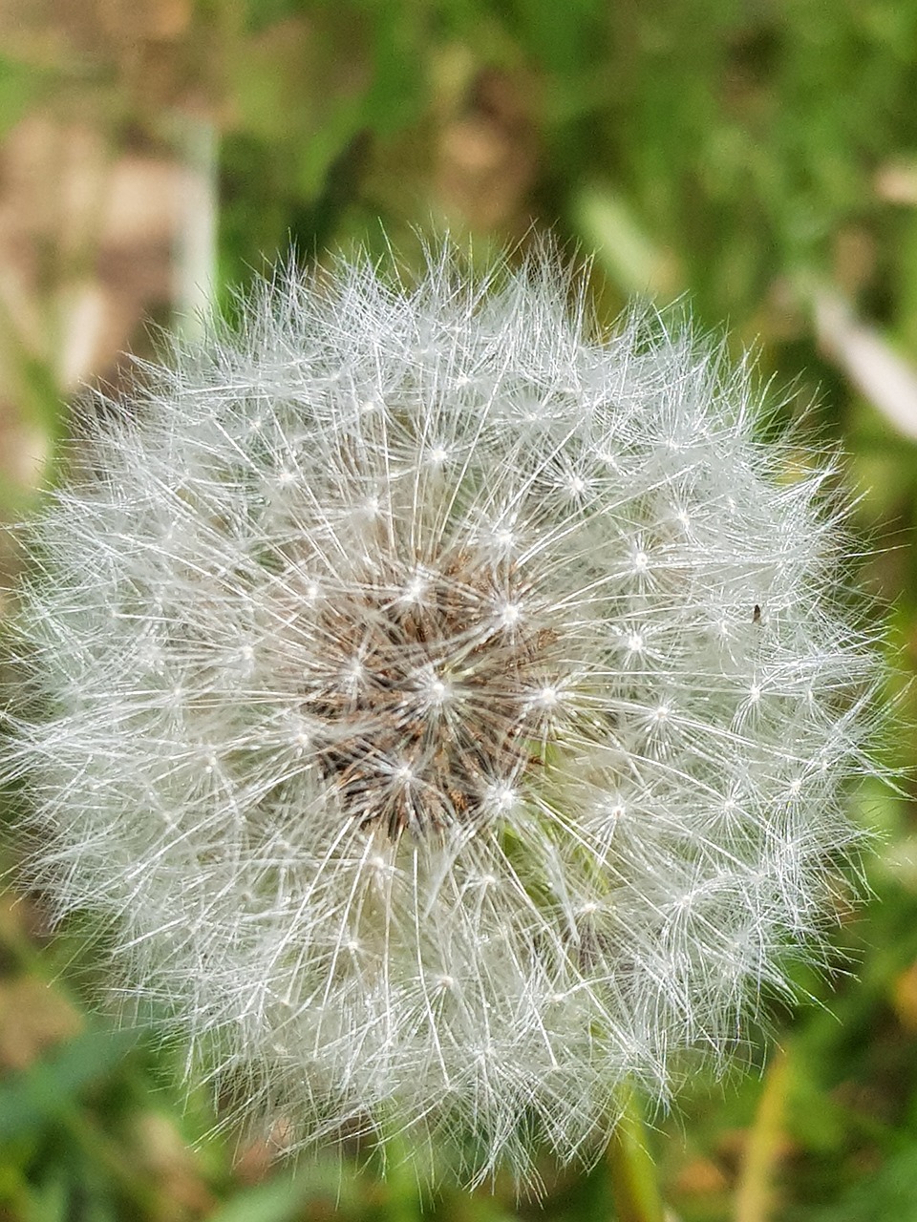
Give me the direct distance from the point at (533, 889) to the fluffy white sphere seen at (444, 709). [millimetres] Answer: 10mm
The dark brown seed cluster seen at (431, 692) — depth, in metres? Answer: 0.086m
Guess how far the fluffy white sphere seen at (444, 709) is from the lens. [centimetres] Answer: 8.7cm
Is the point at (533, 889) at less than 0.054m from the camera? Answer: nope
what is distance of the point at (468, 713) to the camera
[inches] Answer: 3.5in
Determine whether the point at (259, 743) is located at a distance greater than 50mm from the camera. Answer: yep
